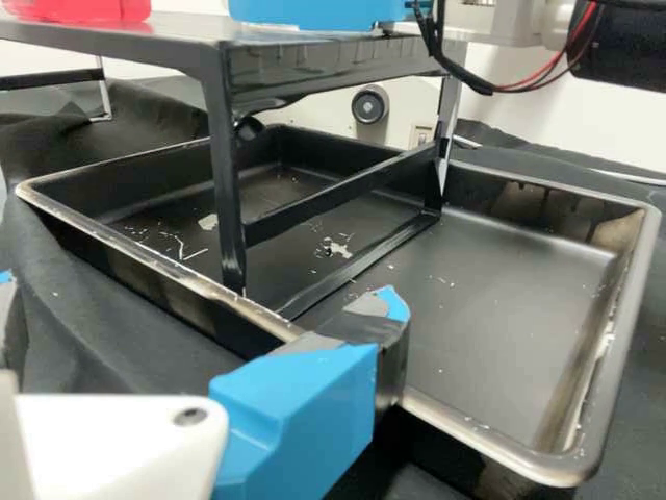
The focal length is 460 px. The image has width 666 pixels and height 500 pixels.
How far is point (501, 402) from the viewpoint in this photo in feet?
0.733

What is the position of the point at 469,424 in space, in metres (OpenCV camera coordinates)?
(0.046, 0.057, 0.155)

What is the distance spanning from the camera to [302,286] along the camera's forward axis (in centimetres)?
30.4

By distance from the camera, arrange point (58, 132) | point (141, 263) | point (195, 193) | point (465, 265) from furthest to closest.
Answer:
point (58, 132) → point (195, 193) → point (465, 265) → point (141, 263)

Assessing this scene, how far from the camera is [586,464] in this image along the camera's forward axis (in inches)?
5.65

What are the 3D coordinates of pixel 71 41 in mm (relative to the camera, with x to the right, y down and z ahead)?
(-133, -108, 242)

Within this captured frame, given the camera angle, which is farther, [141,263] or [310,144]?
[310,144]

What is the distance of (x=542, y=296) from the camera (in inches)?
11.89

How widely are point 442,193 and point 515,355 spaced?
0.176 m

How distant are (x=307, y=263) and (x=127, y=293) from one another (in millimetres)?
118

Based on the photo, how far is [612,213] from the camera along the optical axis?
345 millimetres

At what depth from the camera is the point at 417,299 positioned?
0.295 metres

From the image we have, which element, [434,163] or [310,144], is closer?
[434,163]

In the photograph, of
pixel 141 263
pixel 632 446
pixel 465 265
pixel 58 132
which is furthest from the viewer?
pixel 58 132

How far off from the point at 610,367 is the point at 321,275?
178 millimetres

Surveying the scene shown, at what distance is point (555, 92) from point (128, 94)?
578 mm

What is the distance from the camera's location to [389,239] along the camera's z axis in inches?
13.84

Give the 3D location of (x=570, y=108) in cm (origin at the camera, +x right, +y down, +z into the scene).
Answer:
(29.1, -17.3, 57.2)

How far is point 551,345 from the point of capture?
0.261 metres

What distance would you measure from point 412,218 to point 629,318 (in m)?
0.196

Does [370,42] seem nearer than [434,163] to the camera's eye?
Yes

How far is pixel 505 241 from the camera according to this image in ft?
1.208

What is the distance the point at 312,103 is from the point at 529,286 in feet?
1.080
